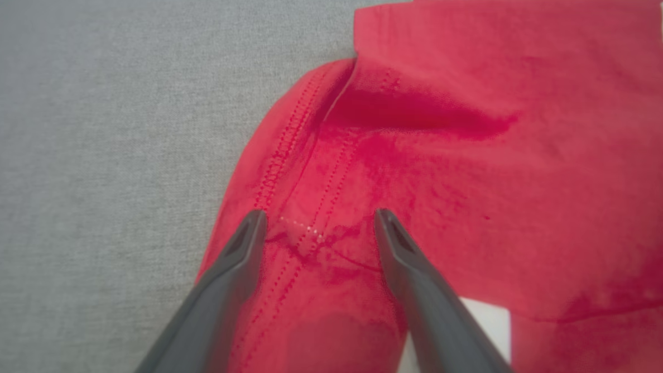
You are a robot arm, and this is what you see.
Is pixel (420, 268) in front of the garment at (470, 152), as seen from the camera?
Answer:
Yes.
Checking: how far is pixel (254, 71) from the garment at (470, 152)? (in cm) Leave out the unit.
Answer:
11.6
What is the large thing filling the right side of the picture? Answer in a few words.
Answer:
A red garment with stitched seams
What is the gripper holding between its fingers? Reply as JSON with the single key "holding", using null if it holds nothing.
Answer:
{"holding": null}
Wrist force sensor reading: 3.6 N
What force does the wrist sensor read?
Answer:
The wrist force sensor reads 3.6 N.
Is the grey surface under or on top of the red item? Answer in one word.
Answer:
Under
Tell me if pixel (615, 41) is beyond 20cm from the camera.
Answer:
No.
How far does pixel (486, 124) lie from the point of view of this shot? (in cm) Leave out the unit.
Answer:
11.5
